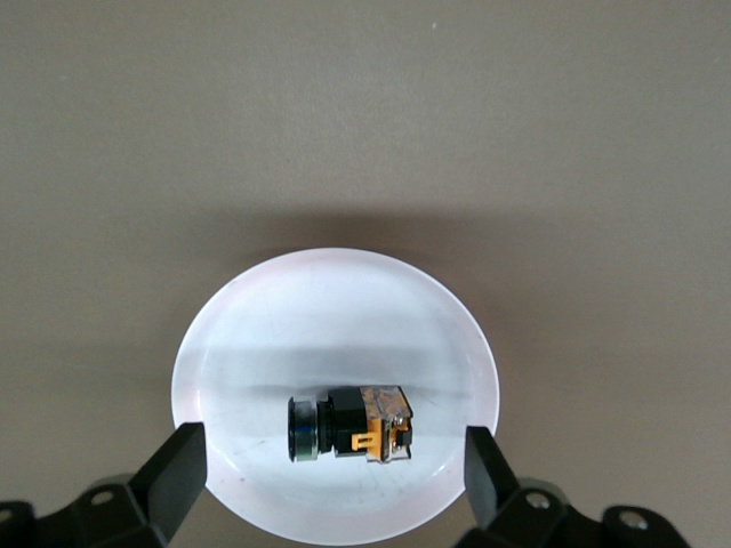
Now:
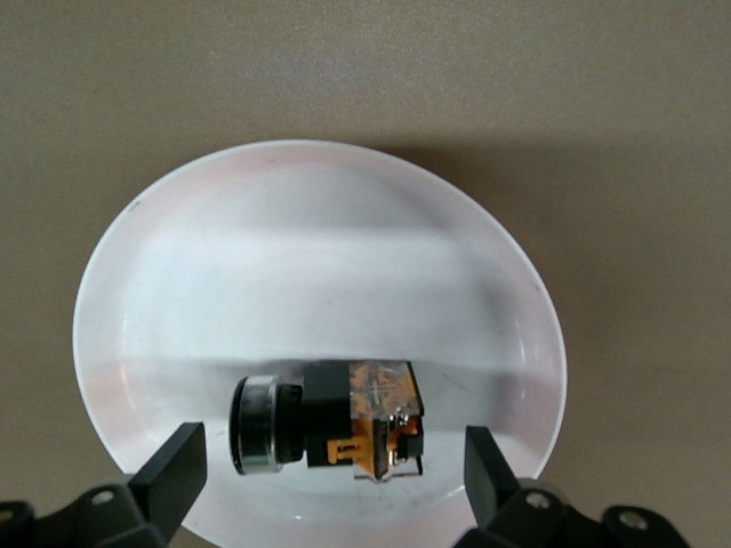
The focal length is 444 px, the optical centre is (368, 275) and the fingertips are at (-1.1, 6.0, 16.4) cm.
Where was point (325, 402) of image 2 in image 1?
[350, 410]
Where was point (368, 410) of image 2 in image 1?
[377, 414]
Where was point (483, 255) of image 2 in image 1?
[447, 316]
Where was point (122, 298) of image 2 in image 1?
[204, 344]
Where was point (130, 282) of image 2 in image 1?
[211, 333]
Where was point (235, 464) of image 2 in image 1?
[291, 453]
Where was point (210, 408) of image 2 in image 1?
[257, 422]
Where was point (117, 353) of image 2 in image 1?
[195, 382]
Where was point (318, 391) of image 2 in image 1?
[344, 404]
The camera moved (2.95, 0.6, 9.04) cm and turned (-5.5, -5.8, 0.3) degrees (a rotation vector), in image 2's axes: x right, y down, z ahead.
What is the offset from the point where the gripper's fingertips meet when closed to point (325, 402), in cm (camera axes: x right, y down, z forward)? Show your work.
In image 1: (350, 410)
Lens distortion: small
Without the rotation = (350, 410) rotated by (5.5, 5.8, -0.3) degrees = (395, 365)
Shift in x = 395 - 325 = 70 px
Pixels from centre = 395 - 368 = 27 px
Depth = (focal length * move right - pixels from centre * move ahead) / shift = (444 * 2.95 - 27 * 9.04) / 70 = (1309.8 - 244.08) / 70 = 1065.72 / 70 = 15.2 cm
Right of the camera = (x - centre x) * depth / focal length = (325 - 368) * 15.2 / 444 = -1.5 cm
Down from the camera = (y - centre y) * depth / focal length = (402 - 275) * 15.2 / 444 = 4.3 cm
From the fingertips = (right, down, depth) - fingertips = (-1.5, 4.3, 15.2) - (-1.1, 6.0, 16.4) = (-0.4, -1.7, -1.2) cm
Would closing now pinch that exact spot? maybe
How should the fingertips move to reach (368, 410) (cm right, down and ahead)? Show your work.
In image 1: (377, 414)
Lens distortion: small
Without the rotation = (377, 414) rotated by (5.5, 5.8, -0.3) degrees = (422, 369)
Shift in x = 422 - 368 = 54 px
Pixels from centre = 422 - 368 = 54 px
Depth = (focal length * move right - pixels from centre * move ahead) / shift = (444 * 2.95 - 54 * 9.04) / 54 = (1309.8 - 488.16) / 54 = 821.64 / 54 = 15.2 cm
Right of the camera = (x - centre x) * depth / focal length = (368 - 368) * 15.2 / 444 = 0.0 cm
Down from the camera = (y - centre y) * depth / focal length = (410 - 275) * 15.2 / 444 = 4.6 cm
From the fingertips = (right, down, depth) - fingertips = (0.0, 4.6, 15.2) - (-1.1, 6.0, 16.4) = (1.1, -1.4, -1.2) cm
Would closing now pinch that exact spot? maybe
